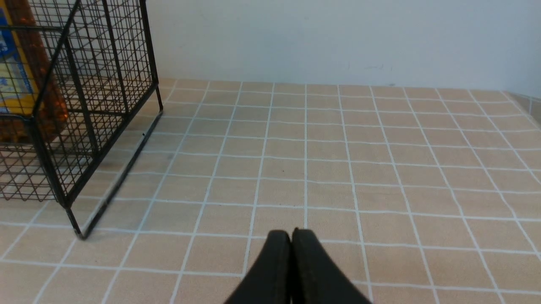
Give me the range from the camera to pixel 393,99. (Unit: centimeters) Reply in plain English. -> That's 54.5 centimeters.
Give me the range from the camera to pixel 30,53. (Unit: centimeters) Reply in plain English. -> That's 35.7 centimeters.
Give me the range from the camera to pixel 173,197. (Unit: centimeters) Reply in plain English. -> That's 38.0 centimeters.
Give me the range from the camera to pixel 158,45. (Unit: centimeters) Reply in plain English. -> That's 56.6 centimeters.
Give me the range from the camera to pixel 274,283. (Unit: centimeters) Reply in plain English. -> That's 8.3 centimeters.
